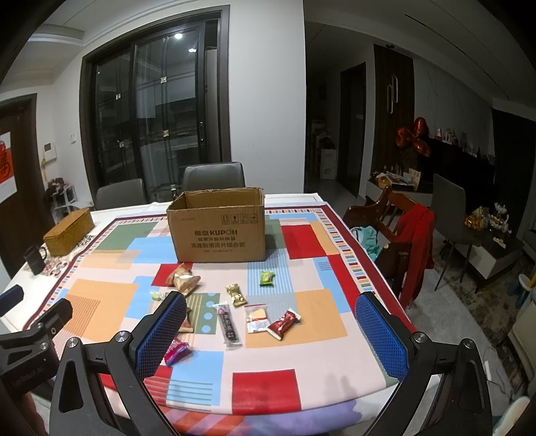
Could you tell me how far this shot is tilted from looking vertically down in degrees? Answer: 64 degrees
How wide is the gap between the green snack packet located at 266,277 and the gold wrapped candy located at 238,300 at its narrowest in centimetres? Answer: 4.8 centimetres
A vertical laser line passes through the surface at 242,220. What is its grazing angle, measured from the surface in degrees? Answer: 2 degrees
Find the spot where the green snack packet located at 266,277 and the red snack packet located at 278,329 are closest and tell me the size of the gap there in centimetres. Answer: 9.6 centimetres
